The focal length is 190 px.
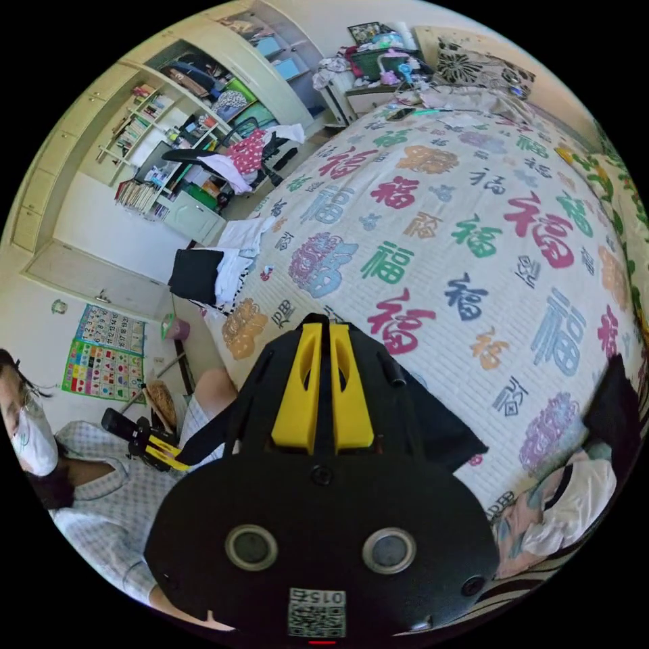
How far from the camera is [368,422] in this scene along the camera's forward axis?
63 mm

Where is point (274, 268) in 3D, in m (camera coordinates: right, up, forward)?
(-0.150, 0.179, 0.526)

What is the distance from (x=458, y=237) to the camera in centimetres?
30.6

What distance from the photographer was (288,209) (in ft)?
1.868

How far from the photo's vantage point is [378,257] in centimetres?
38.3

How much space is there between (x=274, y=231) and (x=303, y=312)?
335mm

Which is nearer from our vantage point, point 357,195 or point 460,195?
point 460,195

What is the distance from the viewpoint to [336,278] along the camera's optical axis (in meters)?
0.420

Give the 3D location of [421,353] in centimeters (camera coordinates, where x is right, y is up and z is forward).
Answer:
(16.6, -4.1, 30.5)

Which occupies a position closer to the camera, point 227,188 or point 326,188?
point 326,188

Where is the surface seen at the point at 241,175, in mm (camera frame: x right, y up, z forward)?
(-473, 865, 796)

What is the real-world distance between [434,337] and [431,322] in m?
0.027

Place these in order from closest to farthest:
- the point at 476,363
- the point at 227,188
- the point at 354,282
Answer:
the point at 476,363
the point at 354,282
the point at 227,188

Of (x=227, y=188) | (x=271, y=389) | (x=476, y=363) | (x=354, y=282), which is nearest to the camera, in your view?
(x=271, y=389)

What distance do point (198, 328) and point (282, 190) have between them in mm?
1513

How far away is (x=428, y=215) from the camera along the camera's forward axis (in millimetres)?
346

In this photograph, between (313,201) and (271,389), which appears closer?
(271,389)

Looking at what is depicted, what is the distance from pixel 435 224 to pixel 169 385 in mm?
1923

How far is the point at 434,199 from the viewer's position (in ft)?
1.133

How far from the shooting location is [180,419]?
2.620 feet

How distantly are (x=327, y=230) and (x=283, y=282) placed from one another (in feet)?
0.603

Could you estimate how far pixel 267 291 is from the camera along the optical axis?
52.0cm

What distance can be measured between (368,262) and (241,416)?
0.393m
